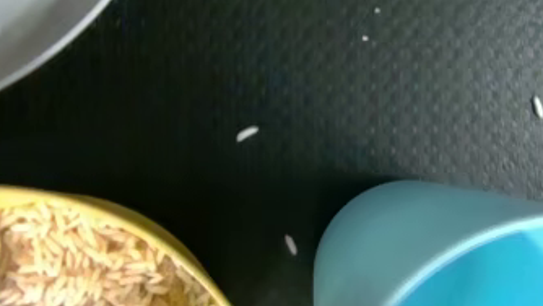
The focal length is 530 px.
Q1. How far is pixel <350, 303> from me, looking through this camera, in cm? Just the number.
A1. 9.7

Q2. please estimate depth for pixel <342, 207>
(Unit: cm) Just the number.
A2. 16.6

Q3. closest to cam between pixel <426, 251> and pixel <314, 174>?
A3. pixel <426, 251>

